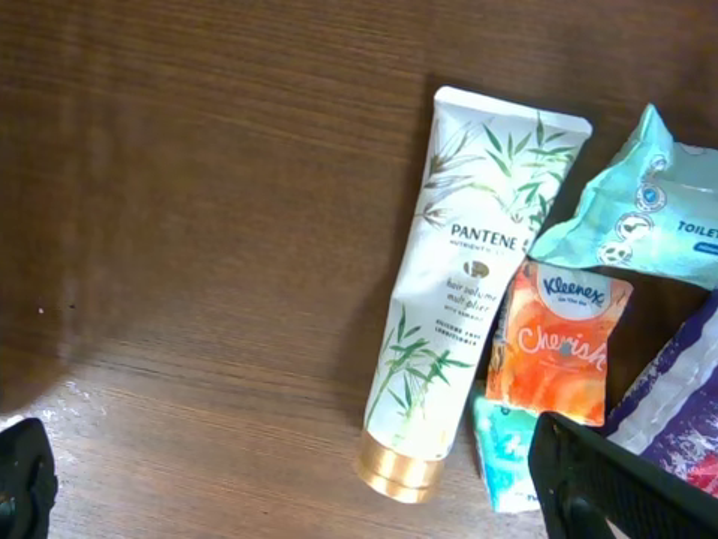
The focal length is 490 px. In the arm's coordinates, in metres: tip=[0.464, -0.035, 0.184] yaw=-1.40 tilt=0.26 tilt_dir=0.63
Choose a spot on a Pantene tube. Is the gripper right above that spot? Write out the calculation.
Pantene tube: at (504, 144)
Spot straight below the gripper: (332, 257)
Offset right in the image ≈ 0.083 m
Offset up in the image ≈ 0.063 m
Image right, in the arm's axes = (cos(yaw), sin(yaw)) = (cos(-1.40), sin(-1.40)) = (0.170, -0.985)
Image up, in the arm's axes = (-sin(yaw), cos(yaw)) = (0.985, 0.170)
Move = offset right × image right + offset up × image up = 0.083 × (0.170, -0.985) + 0.063 × (0.985, 0.170) = (0.076, -0.071) m
New position = tip + move = (0.464, -0.035) + (0.076, -0.071) = (0.540, -0.106) m
Length of the move = √(0.076² + (-0.071)²) = 0.104 m
Lined up (within 0.02 m)? 0.104 ≥ 0.02, so no
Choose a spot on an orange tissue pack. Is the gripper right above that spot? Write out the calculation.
Orange tissue pack: at (564, 306)
Spot straight below the gripper: (332, 257)
Offset right in the image ≈ 0.117 m
Offset up in the image ≈ -0.015 m
Image right, in the arm's axes = (cos(yaw), sin(yaw)) = (cos(-1.40), sin(-1.40)) = (0.170, -0.985)
Image up, in the arm's axes = (-sin(yaw), cos(yaw)) = (0.985, 0.170)
Move = offset right × image right + offset up × image up = 0.117 × (0.170, -0.985) + (-0.015) × (0.985, 0.170) = (0.005, -0.118) m
New position = tip + move = (0.464, -0.035) + (0.005, -0.118) = (0.469, -0.153) m
Length of the move = √(0.005² + (-0.118)²) = 0.118 m
Lined up (within 0.02 m)? 0.118 ≥ 0.02, so no
